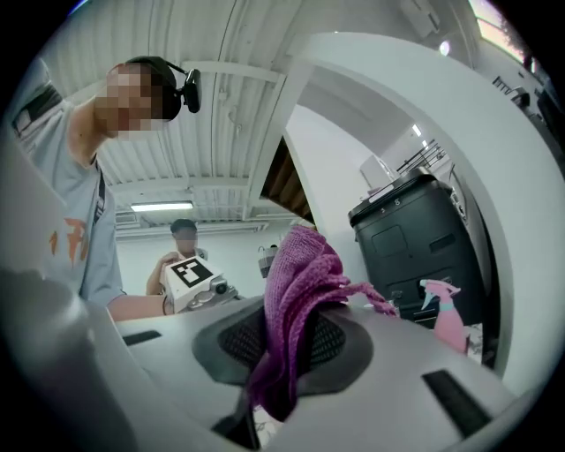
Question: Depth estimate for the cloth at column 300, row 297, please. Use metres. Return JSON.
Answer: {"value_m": 0.082}

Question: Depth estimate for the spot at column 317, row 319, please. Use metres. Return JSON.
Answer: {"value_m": 0.078}

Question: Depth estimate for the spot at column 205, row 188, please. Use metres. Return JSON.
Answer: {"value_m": 2.007}

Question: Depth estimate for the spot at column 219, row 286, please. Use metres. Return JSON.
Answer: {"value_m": 0.184}

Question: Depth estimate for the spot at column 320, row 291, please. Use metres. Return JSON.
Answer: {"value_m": 0.084}

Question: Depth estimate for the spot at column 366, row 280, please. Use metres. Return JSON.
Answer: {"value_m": 0.844}

